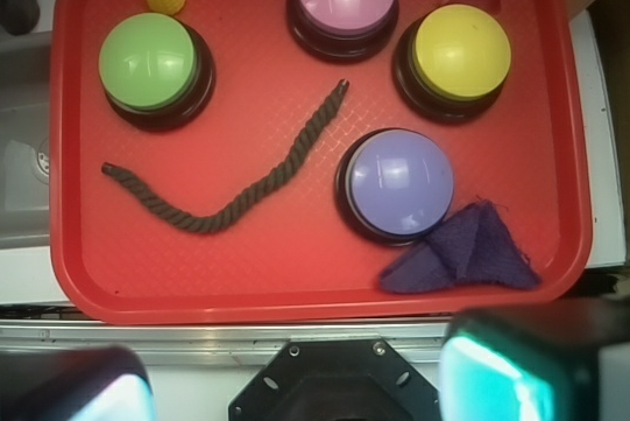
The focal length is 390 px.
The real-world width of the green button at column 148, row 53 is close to 2.8 in.
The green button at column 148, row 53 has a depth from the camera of 10.4 in.
